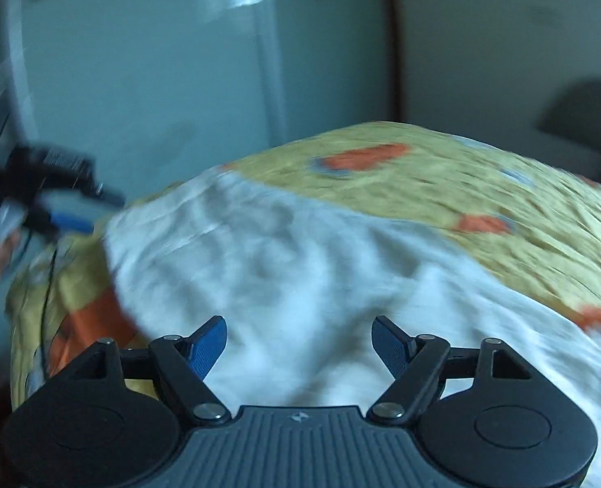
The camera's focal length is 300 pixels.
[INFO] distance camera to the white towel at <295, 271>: 26 centimetres
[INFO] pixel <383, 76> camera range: 135 centimetres
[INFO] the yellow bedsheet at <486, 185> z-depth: 42 centimetres
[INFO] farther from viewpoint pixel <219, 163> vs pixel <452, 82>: pixel <452, 82>
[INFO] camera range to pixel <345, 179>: 44 centimetres
